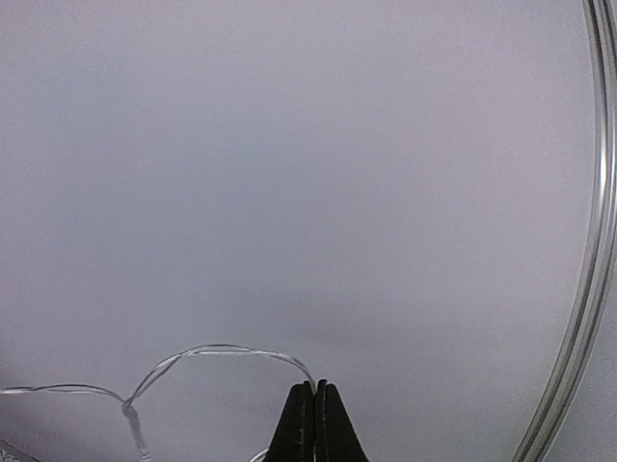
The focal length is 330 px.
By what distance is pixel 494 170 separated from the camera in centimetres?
28.3

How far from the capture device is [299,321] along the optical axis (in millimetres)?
300

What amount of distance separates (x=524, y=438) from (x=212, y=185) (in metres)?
0.500

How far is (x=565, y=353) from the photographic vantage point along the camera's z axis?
0.969ft

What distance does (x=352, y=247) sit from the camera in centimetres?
29.2

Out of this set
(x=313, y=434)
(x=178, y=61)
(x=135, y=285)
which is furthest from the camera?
(x=135, y=285)

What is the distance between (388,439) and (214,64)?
1.434 feet

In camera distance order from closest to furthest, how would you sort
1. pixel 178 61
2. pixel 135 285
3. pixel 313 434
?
1. pixel 313 434
2. pixel 178 61
3. pixel 135 285

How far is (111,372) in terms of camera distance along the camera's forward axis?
1.016 ft

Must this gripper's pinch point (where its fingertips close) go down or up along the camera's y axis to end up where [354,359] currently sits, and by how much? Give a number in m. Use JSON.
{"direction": "down", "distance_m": 0.076}

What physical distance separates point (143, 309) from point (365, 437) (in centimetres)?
28.0

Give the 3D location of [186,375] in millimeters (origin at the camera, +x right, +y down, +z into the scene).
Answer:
(-131, 155, 308)

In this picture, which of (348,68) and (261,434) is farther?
(261,434)

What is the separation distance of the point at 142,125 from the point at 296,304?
22.7cm

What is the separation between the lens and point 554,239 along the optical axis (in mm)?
291

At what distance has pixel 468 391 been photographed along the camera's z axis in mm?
311

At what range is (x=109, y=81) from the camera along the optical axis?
27.2cm

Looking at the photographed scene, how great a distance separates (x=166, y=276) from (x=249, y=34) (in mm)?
245

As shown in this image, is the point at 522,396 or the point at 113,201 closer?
the point at 113,201

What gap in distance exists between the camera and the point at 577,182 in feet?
0.931

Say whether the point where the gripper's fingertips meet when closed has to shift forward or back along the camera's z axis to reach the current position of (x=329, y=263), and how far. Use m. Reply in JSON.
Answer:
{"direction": "forward", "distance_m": 0.200}

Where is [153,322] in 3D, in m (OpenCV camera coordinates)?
(-0.160, 0.096, 0.301)

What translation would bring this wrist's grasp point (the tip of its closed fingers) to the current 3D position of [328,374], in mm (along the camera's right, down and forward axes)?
(17, 93, 213)

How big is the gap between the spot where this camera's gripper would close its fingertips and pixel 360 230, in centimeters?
20.8

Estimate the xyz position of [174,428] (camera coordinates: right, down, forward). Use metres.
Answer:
(-0.161, 0.237, 0.317)

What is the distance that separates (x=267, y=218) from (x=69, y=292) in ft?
0.812
